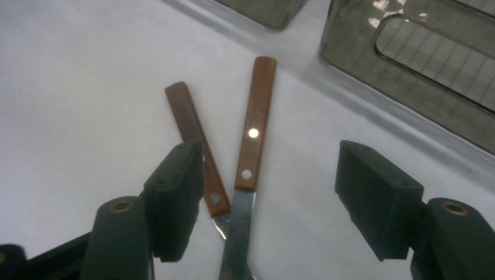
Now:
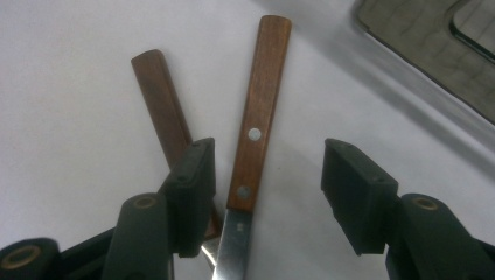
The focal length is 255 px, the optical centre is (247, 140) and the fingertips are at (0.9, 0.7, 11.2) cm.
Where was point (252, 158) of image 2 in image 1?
[252, 150]
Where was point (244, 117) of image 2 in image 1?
[245, 123]
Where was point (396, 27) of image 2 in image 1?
[350, 60]
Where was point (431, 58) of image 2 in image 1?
[376, 78]
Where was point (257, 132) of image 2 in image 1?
[255, 131]
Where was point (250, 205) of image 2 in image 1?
[253, 185]
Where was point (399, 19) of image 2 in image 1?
[352, 55]
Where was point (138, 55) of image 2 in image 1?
[169, 85]
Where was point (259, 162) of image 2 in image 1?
[258, 152]
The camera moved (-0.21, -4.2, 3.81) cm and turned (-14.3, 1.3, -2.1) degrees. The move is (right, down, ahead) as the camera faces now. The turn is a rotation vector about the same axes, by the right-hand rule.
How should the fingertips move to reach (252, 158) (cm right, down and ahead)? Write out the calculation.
Same point in image 1: (252, 150)
Lens distortion: small
With the camera's turn undone = (252, 150) rotated by (14.3, -1.3, 2.1) degrees = (247, 86)
Parallax in y = 86 - 158 = -72 px
Pixels from centre = 86 - 140 = -54 px
Depth = (focal length × move down - pixels from centre × move ahead) / parallax = (255 × (-4.2) - (-54) × 3.81) / (-72) = (-1071 - (-205.74)) / (-72) = -865.26 / (-72) = 12.0 cm
Right of the camera = (x - centre x) × depth / focal length = (252 - 247) × 12.0 / 255 = 0.2 cm
Down from the camera = (y - centre y) × depth / focal length = (158 - 140) × 12.0 / 255 = 0.8 cm
From the fingertips = (right, down, depth) - fingertips = (0.2, 0.8, 12.0) - (0.9, 0.7, 11.2) = (-0.7, 0.1, 0.8) cm
Would closing now pinch that exact spot? maybe
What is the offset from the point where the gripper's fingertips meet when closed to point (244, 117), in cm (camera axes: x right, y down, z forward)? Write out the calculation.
Same point in image 1: (245, 123)
Lens distortion: small
With the camera's turn undone = (245, 123) rotated by (14.3, -1.3, 2.1) degrees = (241, 56)
Parallax in y = 56 - 117 = -61 px
Pixels from centre = 56 - 140 = -84 px
Depth = (focal length × move down - pixels from centre × move ahead) / parallax = (255 × (-4.2) - (-84) × 3.81) / (-61) = (-1071 - (-320.04)) / (-61) = -750.96 / (-61) = 12.3 cm
Right of the camera = (x - centre x) × depth / focal length = (244 - 247) × 12.3 / 255 = -0.1 cm
Down from the camera = (y - centre y) × depth / focal length = (117 - 140) × 12.3 / 255 = -1.1 cm
From the fingertips = (right, down, depth) - fingertips = (-0.1, -1.1, 12.3) - (0.9, 0.7, 11.2) = (-1.0, -1.8, 1.1) cm
Would closing now pinch that exact spot? no
